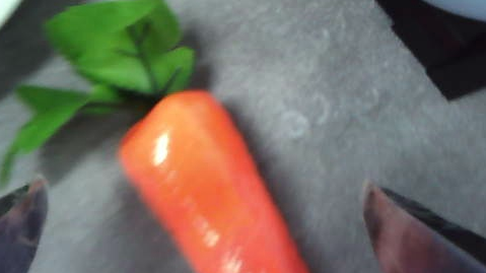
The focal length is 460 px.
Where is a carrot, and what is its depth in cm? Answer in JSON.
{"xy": [215, 217], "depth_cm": 14.4}
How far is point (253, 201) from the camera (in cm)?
14.7
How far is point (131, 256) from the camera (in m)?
0.17
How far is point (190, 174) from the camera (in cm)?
14.4
